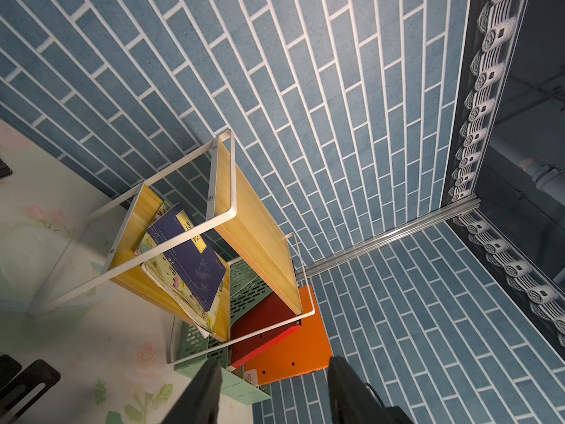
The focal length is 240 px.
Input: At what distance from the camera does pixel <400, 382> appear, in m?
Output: Roughly 0.676 m from the viewpoint.
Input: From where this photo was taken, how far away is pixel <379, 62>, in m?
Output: I'd estimate 0.507 m.
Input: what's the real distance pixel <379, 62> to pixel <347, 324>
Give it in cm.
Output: They're about 73.1 cm apart.
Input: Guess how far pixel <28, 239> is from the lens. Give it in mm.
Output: Looks like 378 mm.
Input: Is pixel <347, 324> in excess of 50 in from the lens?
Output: No
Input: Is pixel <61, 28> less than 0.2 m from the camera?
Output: No
